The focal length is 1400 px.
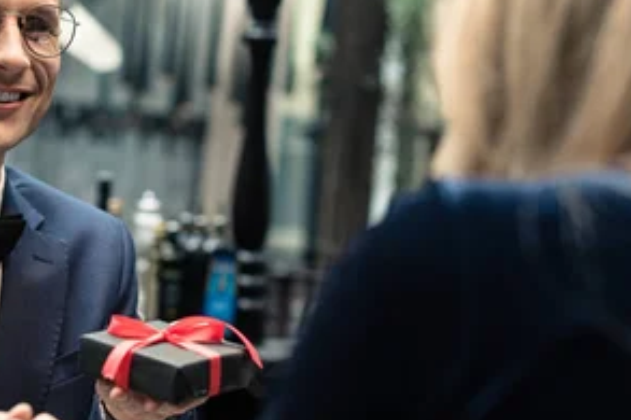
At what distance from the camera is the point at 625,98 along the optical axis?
774 mm

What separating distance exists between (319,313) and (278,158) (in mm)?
8797

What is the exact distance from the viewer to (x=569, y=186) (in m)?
0.75

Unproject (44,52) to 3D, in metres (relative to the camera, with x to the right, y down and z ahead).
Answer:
(-0.36, -0.21, 1.84)

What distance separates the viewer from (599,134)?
0.78 m

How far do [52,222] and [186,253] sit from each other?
6.86 feet

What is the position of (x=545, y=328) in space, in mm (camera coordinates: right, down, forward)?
(118, 61, 730)

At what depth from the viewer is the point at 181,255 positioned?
3980mm

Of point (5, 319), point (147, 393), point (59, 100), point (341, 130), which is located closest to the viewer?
point (147, 393)

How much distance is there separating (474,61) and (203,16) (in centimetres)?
884

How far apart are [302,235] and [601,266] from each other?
9.20 metres

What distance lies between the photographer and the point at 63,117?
29.1ft

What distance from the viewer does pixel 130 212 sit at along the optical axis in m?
9.22

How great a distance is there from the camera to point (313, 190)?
956 centimetres

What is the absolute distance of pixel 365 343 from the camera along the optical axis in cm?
75

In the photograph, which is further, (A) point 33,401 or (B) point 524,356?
(A) point 33,401

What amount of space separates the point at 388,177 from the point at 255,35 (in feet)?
15.4

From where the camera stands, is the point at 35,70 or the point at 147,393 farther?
the point at 35,70

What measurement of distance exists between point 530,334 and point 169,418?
0.85 meters

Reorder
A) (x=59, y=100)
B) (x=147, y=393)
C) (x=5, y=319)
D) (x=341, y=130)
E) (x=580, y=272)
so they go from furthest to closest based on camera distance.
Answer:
(x=59, y=100) > (x=341, y=130) > (x=5, y=319) > (x=147, y=393) > (x=580, y=272)

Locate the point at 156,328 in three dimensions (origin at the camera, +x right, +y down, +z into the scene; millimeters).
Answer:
(-148, 110, 1299)

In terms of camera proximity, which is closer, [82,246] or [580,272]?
[580,272]

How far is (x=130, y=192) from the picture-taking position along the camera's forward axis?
9.27 meters
